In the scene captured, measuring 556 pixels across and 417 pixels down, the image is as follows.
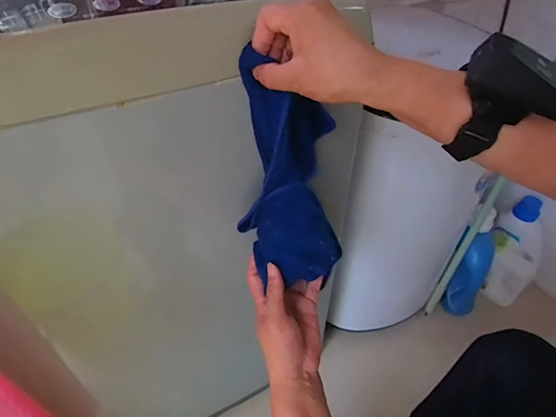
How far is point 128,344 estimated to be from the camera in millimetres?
823

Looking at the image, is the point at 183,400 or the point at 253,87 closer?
the point at 253,87

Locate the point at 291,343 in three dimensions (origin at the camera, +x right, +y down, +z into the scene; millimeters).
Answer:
(14, 139, 380)

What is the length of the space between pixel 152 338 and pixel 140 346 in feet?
0.102

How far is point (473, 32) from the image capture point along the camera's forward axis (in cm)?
77.4

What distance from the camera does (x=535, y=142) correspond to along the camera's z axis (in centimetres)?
28.2

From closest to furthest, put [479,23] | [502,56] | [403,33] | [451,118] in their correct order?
[502,56] → [451,118] → [403,33] → [479,23]

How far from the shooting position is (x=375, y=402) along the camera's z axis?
35.78 inches

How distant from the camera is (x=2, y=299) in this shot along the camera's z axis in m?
0.478

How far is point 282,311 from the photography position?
15.09 inches

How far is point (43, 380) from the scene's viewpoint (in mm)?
526

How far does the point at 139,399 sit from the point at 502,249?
3.158 ft

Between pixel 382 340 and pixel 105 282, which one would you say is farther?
pixel 382 340

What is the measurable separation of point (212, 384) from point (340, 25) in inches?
31.96

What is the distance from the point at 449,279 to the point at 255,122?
851mm

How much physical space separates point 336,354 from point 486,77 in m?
0.833

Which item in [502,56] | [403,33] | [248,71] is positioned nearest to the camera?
[502,56]

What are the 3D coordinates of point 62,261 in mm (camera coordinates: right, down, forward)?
(-455, 112, 781)

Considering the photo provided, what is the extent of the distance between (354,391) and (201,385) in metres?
0.372

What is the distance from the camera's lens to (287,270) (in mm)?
402

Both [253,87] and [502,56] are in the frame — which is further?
[253,87]

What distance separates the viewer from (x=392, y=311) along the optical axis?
1.008 meters

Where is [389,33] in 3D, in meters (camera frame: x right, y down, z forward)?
(0.239, -0.377, 0.795)
